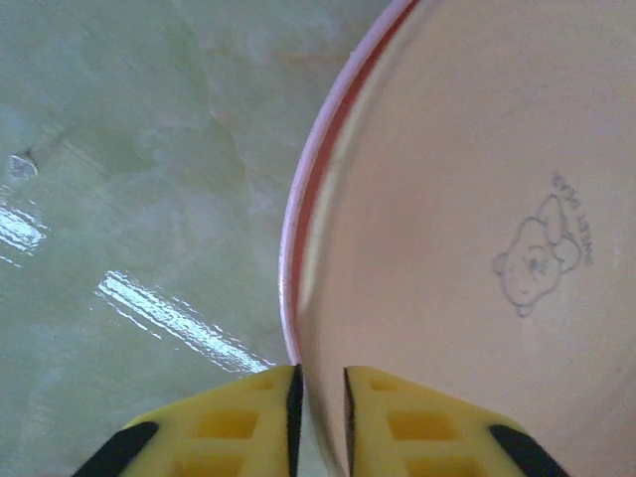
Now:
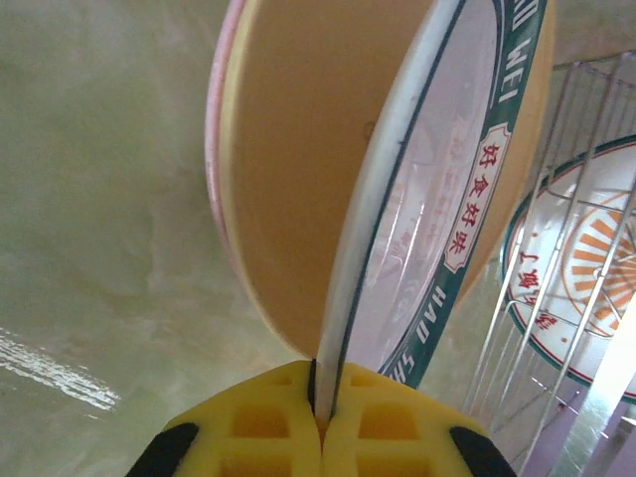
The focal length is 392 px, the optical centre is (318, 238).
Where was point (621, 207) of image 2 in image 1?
out of view
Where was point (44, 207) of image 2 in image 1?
[173, 362]
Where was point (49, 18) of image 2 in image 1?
[156, 225]
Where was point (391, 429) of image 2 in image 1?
on the gripper
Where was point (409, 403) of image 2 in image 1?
on the gripper
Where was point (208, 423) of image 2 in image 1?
on the gripper
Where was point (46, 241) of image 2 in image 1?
[178, 386]
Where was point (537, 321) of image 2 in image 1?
out of view
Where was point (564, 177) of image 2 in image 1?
out of view
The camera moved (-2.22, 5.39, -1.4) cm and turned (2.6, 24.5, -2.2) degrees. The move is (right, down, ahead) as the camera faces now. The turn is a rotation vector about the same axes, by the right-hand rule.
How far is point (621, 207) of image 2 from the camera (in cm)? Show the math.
Same point in image 1: out of view, so can't triangulate
Depth by eye ~ 25.2 cm
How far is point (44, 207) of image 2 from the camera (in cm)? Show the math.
Same point in image 1: (173, 362)
Lens distortion: small
With the camera's turn undone = (173, 362) rotated by (-2.6, -24.5, 2.2) degrees = (-85, 415)
Disparity in y = 415 - 207 = 208 px
Pixels from centre = 415 - 238 = 177 px
Depth = (focal length * move down - pixels from centre * move ahead) / disparity = (392 * 5.39 - 177 * (-1.4)) / 208 = (2112.88 - (-247.8)) / 208 = 2360.68 / 208 = 11.3 cm
